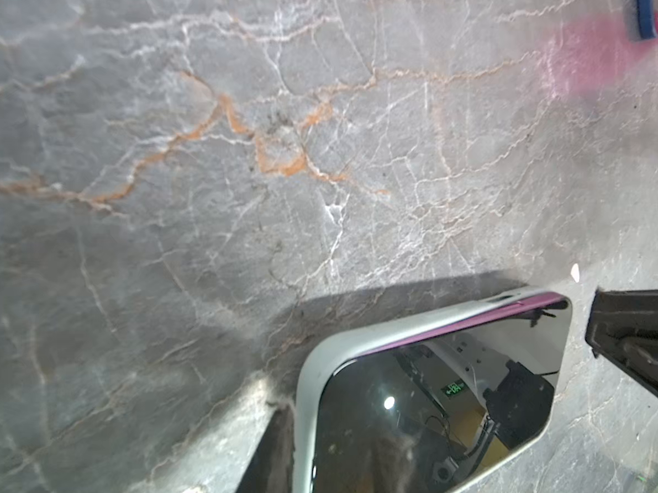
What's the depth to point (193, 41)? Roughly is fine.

9 centimeters.

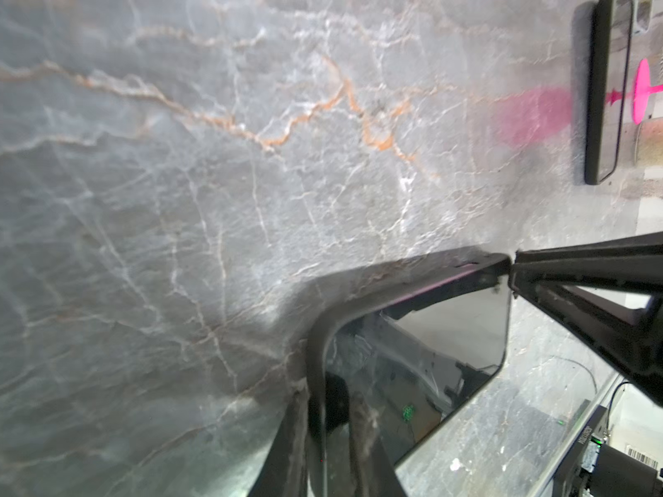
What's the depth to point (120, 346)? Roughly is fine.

7 centimeters.

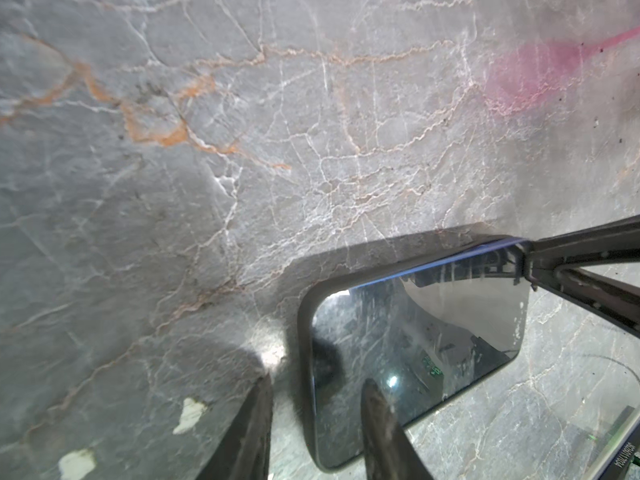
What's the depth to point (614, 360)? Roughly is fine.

28 centimeters.

